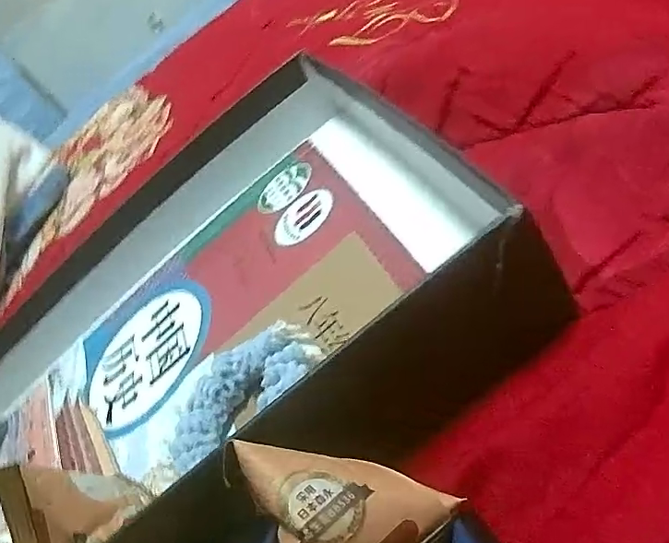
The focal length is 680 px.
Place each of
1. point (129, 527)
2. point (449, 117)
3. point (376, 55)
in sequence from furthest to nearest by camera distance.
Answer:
1. point (376, 55)
2. point (449, 117)
3. point (129, 527)

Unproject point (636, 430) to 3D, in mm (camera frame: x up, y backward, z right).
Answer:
(-34, -140, 67)

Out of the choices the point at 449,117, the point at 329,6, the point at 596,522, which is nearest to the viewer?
the point at 596,522

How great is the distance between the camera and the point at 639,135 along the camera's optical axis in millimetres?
209

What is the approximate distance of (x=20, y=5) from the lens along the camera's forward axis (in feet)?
3.518

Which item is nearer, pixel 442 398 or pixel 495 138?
pixel 442 398

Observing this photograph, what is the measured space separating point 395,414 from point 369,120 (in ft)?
0.515

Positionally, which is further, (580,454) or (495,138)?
(495,138)

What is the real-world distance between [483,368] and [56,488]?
14.0 cm

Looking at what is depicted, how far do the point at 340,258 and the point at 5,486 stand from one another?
146 millimetres

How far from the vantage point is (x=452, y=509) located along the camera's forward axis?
0.435 feet

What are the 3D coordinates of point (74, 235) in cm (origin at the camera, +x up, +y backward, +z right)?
(3.3, -52.1, -20.6)

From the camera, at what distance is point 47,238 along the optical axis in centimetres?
58.0

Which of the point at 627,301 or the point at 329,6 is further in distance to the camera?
the point at 329,6

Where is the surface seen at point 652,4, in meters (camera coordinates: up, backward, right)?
(0.110, -0.237, 0.122)

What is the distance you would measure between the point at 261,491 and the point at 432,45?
0.764 feet

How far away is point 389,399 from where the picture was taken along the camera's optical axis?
6.89 inches

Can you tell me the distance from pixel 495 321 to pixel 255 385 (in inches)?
3.60

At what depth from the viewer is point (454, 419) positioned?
183mm

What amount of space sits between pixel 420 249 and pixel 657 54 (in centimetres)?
11.6

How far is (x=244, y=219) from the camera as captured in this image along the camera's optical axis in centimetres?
32.8

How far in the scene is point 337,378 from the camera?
168 millimetres

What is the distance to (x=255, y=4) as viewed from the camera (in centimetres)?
69.4
